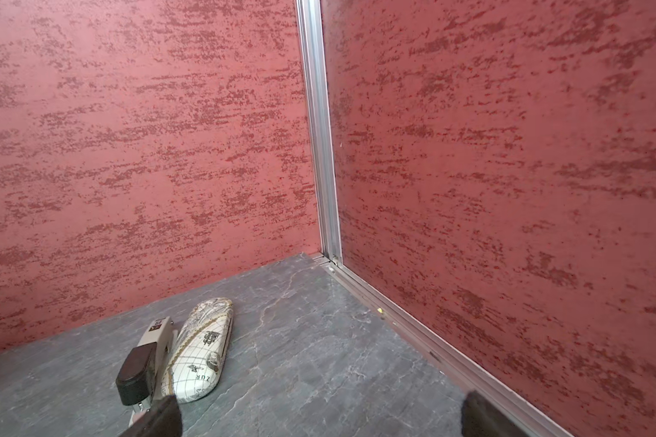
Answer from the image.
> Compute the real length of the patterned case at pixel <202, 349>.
142 mm
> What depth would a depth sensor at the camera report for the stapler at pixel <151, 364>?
294 mm
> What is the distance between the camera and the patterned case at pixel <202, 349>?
327 mm
